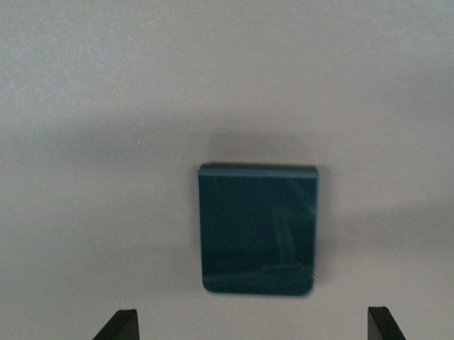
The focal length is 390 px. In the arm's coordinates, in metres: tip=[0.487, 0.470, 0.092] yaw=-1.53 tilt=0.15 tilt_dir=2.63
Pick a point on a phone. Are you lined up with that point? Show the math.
Phone: at (258, 228)
Spot straight below the gripper: (269, 244)
Error right in the image ≈ -0.007 m
Error up in the image ≈ 0.010 m
Image right, in the arm's axes = (cos(yaw), sin(yaw)) = (cos(-1.53), sin(-1.53)) = (0.041, -0.999)
Image up, in the arm's axes = (-sin(yaw), cos(yaw)) = (0.999, 0.041)
Move = error right × image right + error up × image up = -0.007 × (0.041, -0.999) + 0.010 × (0.999, 0.041) = (0.010, 0.007) m
Goal = tip + move = (0.487, 0.470) + (0.010, 0.007) = (0.497, 0.477) m
Distance to move = √(0.010² + 0.007²) = 0.012 m
Lined up (within 0.02 m)? 0.012 < 0.02, so yes
